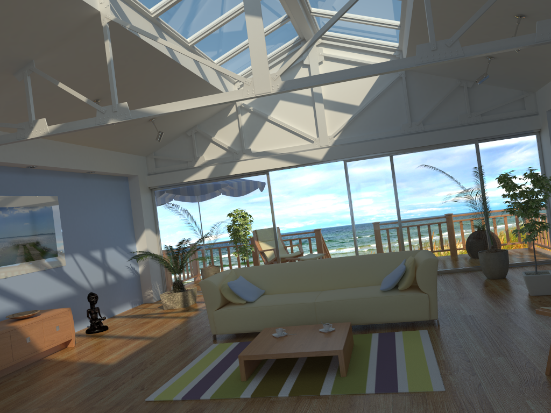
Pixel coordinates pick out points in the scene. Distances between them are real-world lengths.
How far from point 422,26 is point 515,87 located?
2406 millimetres

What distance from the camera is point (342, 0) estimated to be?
20.3ft

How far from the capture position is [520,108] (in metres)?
7.17

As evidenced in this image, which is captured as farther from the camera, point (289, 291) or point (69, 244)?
point (69, 244)

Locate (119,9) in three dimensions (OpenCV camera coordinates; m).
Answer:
(-1.52, -1.92, 4.65)

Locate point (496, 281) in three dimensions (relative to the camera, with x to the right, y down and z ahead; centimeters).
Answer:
(291, 99, 626)

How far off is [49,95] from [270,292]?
325cm

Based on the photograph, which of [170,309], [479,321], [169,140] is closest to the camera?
[479,321]

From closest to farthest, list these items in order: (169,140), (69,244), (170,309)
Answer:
(69,244) < (170,309) < (169,140)

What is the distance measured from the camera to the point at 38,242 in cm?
596

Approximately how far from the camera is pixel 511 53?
574 cm

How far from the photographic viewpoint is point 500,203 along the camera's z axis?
7280mm

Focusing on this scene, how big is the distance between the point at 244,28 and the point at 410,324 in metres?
4.45

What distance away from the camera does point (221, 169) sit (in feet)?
26.8

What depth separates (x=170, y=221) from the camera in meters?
8.53

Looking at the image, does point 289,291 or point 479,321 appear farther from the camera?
point 289,291

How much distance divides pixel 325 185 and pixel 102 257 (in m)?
8.39

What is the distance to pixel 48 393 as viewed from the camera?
397 cm

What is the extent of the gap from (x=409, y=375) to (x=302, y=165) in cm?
495

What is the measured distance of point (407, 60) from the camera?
12.1ft

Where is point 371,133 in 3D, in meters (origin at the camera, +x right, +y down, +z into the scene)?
(1.55, -1.18, 7.68)

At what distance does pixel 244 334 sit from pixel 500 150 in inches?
192
